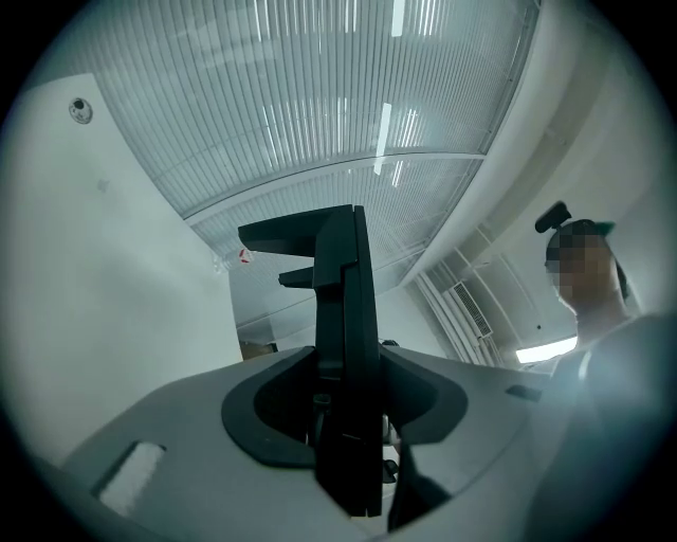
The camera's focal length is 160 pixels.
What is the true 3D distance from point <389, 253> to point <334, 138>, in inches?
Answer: about 43.6 in
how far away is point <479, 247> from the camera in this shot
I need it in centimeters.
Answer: about 191.7 cm
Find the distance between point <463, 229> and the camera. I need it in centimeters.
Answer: about 166.7 cm
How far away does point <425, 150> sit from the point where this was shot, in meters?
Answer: about 0.586 m
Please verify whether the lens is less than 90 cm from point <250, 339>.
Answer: no
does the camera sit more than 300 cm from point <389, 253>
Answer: no
